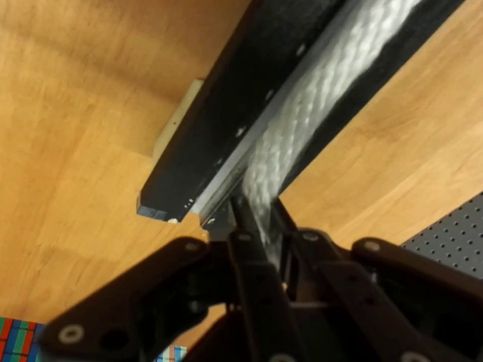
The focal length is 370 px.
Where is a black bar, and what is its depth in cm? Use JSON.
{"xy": [282, 24], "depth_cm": 13.6}
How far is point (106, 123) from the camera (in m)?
0.232
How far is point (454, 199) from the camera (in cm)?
30.5
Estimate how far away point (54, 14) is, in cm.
18.4
